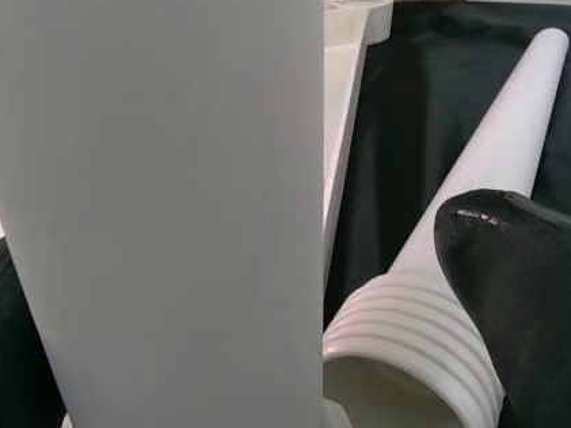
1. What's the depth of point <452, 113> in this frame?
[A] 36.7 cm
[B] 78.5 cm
A
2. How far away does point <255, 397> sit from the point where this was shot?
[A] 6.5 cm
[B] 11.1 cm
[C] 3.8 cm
A
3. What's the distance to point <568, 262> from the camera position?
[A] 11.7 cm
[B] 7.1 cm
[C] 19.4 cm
B
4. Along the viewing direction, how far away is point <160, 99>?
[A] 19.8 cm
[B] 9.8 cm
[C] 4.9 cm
C
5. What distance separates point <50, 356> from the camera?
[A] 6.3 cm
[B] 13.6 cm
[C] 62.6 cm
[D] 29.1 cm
A
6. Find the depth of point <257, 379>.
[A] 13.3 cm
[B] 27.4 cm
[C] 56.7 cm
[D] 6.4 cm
D
